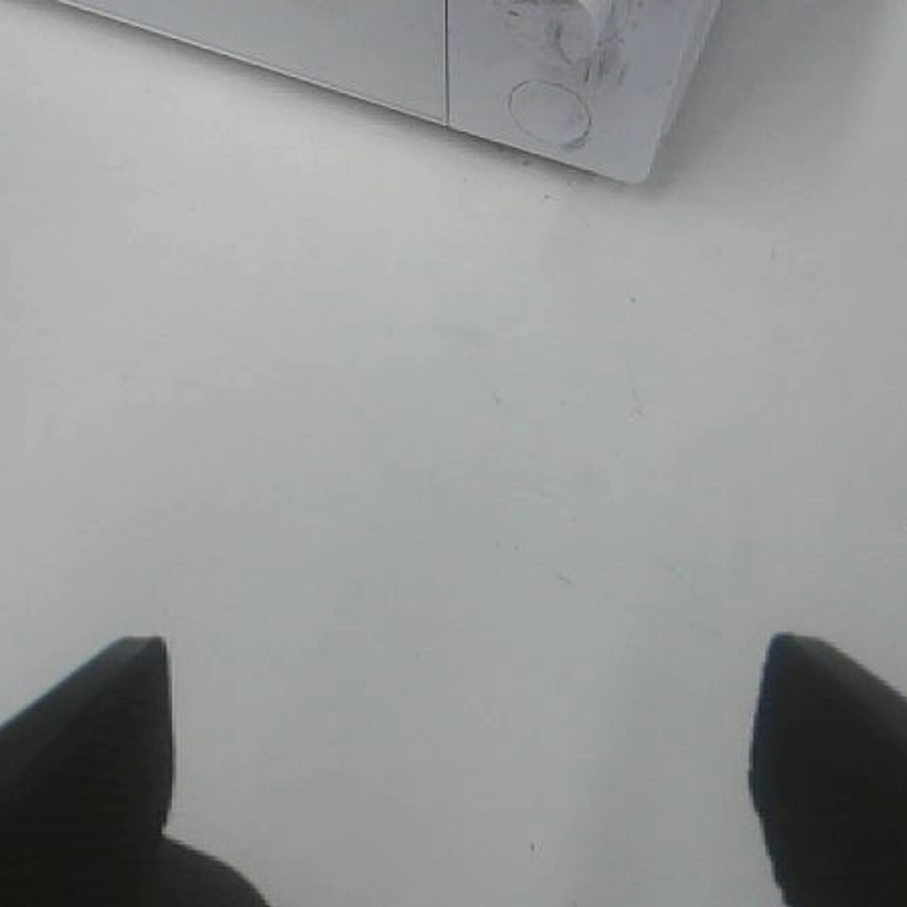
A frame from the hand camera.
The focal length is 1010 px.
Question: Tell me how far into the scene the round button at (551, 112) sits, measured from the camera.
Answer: 42.6cm.

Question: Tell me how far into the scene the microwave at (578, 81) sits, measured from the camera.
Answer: 40.4cm.

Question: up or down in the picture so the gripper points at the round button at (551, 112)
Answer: Up.

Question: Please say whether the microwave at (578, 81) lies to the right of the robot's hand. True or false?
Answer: True.

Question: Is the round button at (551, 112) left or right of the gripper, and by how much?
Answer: 4.4cm to the right.

